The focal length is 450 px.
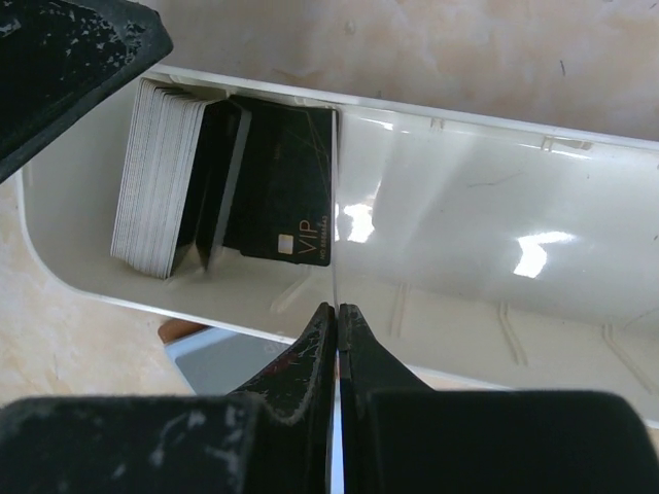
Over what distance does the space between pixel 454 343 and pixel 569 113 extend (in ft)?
0.41

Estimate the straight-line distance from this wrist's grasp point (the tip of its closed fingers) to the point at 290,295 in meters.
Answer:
0.08

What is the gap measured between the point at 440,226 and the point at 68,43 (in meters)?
0.18

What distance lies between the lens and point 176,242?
0.21 metres

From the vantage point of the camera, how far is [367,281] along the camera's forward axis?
25.0 cm

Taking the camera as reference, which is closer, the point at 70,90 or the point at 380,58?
the point at 70,90

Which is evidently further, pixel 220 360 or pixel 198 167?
pixel 220 360

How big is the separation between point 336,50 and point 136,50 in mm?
126

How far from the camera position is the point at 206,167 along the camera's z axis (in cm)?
21.3

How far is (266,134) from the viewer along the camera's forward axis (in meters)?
0.23

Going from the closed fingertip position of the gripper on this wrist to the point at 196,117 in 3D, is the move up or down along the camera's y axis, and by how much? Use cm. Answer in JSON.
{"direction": "up", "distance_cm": 7.7}

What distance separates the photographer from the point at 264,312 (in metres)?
0.20

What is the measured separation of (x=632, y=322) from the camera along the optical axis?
22.0 cm

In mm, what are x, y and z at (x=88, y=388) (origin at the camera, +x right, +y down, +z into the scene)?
(-170, 100, 321)

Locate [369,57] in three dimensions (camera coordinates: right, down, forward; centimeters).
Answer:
(2.0, -9.6, 22.5)

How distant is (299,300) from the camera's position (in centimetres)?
22.4

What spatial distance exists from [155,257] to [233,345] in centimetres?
8.5

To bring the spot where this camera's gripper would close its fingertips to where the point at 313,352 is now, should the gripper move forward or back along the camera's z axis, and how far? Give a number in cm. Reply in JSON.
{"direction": "back", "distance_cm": 5.0}

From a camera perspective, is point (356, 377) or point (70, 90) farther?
point (70, 90)

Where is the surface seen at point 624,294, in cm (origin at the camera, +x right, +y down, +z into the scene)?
(15.2, 2.5, 22.0)

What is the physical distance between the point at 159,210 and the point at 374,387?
0.16 metres

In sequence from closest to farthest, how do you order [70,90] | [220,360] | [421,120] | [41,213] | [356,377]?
[356,377]
[70,90]
[41,213]
[421,120]
[220,360]

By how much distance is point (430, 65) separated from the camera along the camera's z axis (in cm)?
21.9

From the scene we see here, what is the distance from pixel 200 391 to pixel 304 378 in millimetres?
233

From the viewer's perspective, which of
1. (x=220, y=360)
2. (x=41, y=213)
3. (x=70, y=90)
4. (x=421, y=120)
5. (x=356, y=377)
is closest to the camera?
(x=356, y=377)

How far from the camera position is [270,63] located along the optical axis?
23.7 cm

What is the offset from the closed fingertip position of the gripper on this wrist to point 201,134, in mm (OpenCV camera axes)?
(-60, -71, 50)
